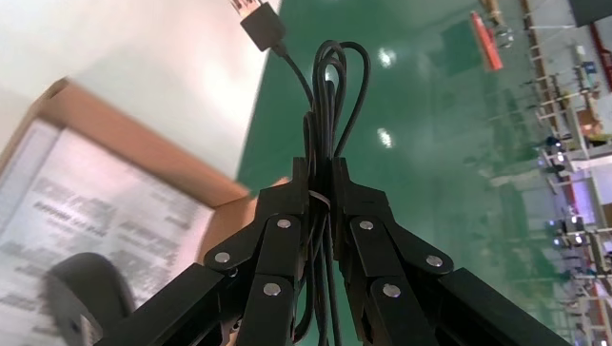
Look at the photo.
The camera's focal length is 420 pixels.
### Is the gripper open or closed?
Closed, pinching the cable

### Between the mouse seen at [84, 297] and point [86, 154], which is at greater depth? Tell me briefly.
That would be point [86, 154].

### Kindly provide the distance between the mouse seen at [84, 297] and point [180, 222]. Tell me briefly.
Looks like 125 mm.

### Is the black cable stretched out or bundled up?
Bundled up

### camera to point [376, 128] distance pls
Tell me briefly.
It's 2383 mm away.

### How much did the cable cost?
Can't tell from the photo

